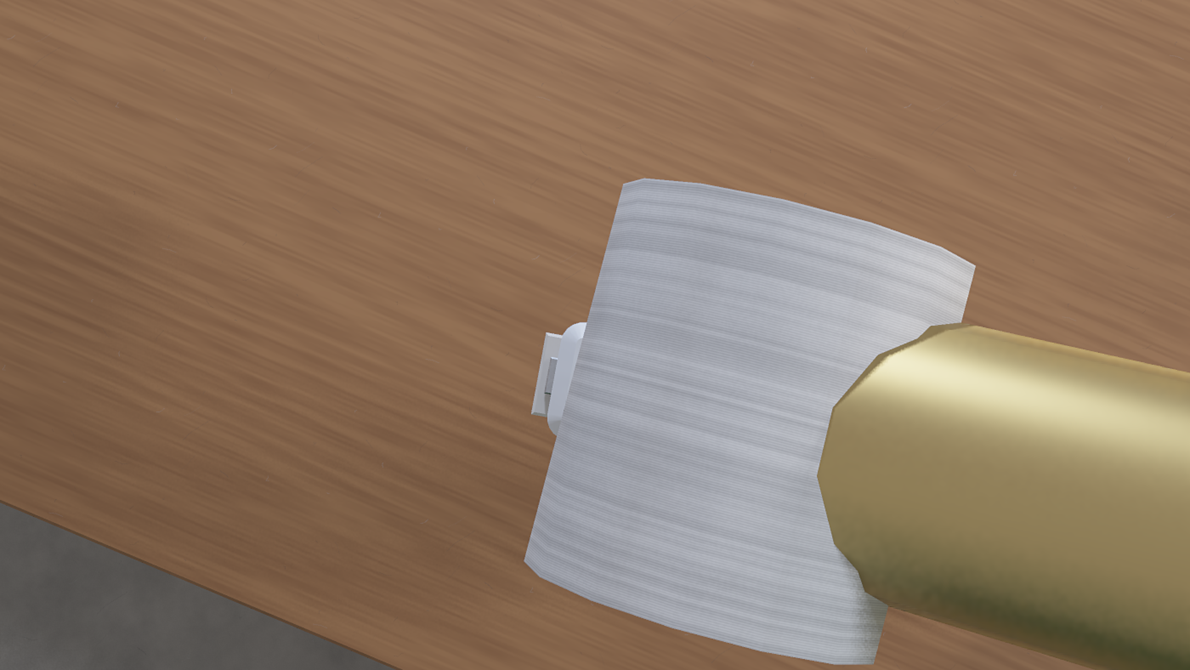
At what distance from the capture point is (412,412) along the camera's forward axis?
32.68 inches

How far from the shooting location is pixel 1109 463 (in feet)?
0.896

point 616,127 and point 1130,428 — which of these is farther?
point 616,127

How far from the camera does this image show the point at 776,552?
292 mm

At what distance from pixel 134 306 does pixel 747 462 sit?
61.3cm

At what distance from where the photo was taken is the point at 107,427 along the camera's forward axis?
32.65 inches

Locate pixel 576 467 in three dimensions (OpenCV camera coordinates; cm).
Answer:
(-0.4, 2.8, 31.2)

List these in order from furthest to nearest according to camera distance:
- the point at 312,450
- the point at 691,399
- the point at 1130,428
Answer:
the point at 312,450 > the point at 691,399 > the point at 1130,428

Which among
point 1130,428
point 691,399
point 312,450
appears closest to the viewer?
point 1130,428

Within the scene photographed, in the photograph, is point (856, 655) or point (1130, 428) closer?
point (1130, 428)

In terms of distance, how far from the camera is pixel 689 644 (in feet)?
2.714

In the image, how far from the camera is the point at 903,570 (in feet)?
0.959

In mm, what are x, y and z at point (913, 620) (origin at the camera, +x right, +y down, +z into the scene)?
(178, 160, 828)

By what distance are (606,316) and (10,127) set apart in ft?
2.052

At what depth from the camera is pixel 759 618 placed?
0.292 m

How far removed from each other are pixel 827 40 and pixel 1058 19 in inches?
5.18

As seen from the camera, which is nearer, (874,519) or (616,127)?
(874,519)

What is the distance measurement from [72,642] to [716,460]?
1.279 metres

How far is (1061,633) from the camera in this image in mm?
284

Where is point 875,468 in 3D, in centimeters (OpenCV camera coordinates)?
(5.5, 2.6, 28.9)

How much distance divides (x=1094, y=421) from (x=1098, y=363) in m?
0.017

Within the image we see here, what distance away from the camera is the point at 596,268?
83.3 cm

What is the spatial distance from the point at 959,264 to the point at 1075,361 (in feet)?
0.108
